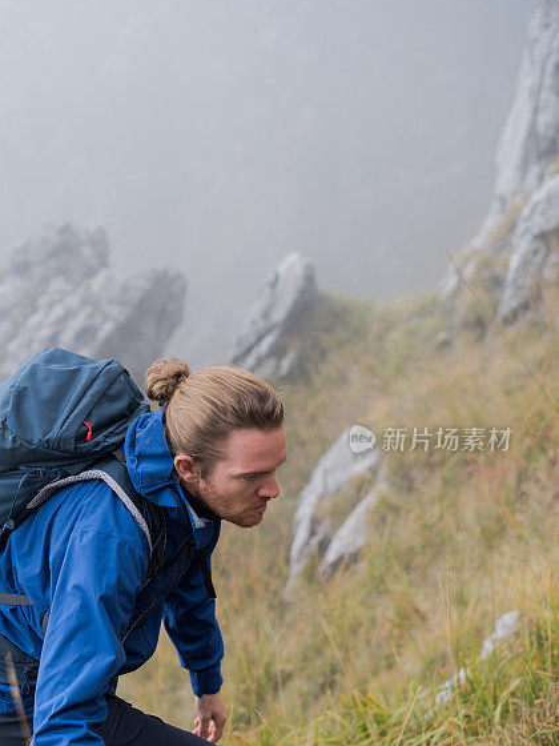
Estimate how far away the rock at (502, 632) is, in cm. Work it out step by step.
Endpoints: (480, 652), (520, 617)
Real span ≈ 23.9 cm
Span in pixels = √((520 - 480)² + (652 - 617)²) = 53 px
Focal length ≈ 660 px
Distance = focal length · real span / span in pixels = 660 · 23.9 / 53 = 297.6 cm
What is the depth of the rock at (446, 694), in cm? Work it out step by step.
Endpoints: (467, 667), (427, 715)
Real span ≈ 26.3 cm
Span in pixels = √((467 - 427)² + (715 - 667)²) = 62 px
Distance = focal length · real span / span in pixels = 660 · 26.3 / 62 = 280.0 cm
